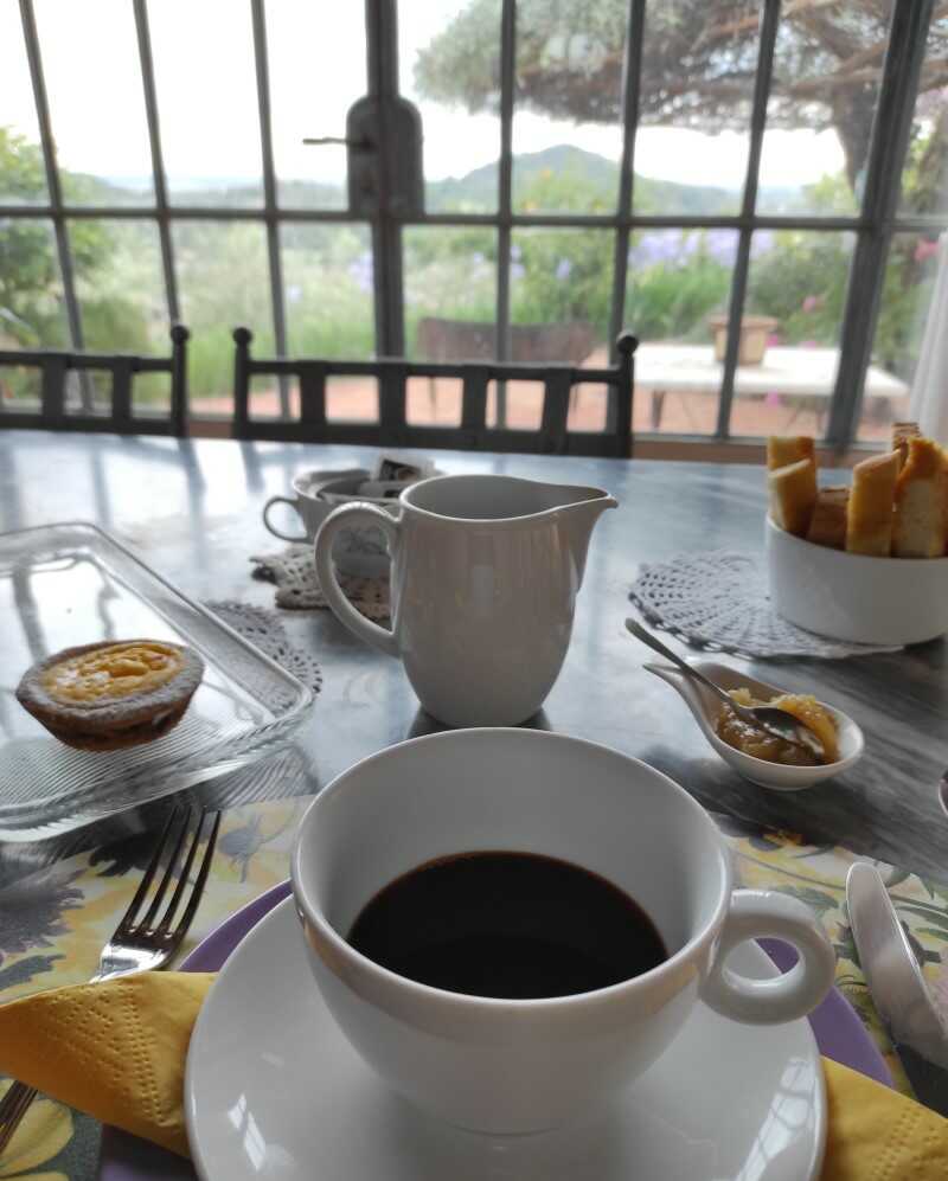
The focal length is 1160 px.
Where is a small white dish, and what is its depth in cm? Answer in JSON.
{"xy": [760, 692], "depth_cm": 46.8}
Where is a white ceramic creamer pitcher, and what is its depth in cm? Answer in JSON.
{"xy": [476, 589], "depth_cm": 42.9}
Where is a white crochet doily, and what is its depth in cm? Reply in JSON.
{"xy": [728, 608], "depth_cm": 56.6}
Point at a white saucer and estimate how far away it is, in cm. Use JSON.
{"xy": [375, 1135], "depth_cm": 27.4}
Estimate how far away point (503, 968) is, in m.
0.298
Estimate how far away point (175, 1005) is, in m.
0.294
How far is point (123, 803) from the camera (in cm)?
39.5
